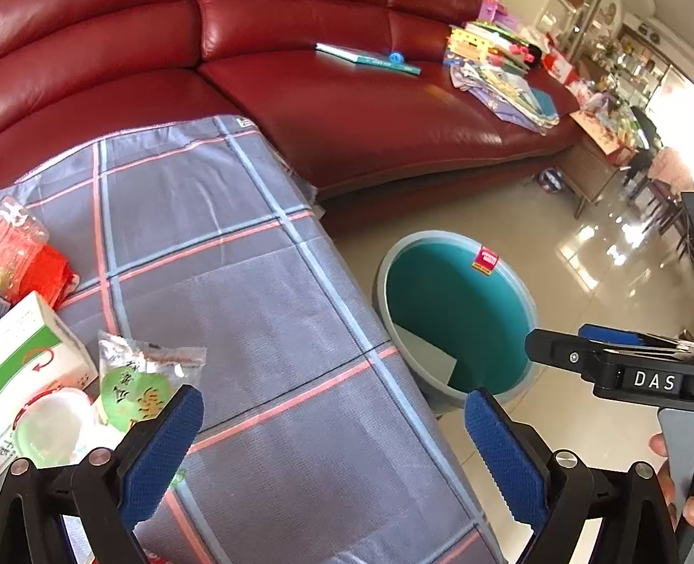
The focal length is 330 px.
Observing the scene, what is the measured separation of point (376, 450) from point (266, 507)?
8.2 cm

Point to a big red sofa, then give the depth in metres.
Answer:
[341,105], 0.611 metres

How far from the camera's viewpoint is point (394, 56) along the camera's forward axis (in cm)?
99.8

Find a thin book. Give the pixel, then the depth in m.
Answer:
(367, 57), 0.762 m

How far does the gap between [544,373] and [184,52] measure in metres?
1.412

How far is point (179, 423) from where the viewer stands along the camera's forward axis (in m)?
0.084

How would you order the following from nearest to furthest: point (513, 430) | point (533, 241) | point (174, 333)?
point (513, 430) < point (174, 333) < point (533, 241)

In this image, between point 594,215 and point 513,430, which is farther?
point 594,215

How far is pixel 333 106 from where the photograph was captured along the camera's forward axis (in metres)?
0.600

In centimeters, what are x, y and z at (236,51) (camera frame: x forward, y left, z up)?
(72.0, 30.1, 66.4)

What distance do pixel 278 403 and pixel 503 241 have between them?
118.3cm

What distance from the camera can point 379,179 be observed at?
0.643 meters

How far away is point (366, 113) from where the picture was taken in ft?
2.033

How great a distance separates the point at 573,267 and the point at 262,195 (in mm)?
1468

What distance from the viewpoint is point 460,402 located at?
0.289 meters

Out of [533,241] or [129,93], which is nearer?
[129,93]

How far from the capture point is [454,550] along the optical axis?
16.1cm

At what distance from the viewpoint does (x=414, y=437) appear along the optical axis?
8.09 inches

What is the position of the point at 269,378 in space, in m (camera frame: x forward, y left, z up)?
(0.207, 0.052, -0.064)
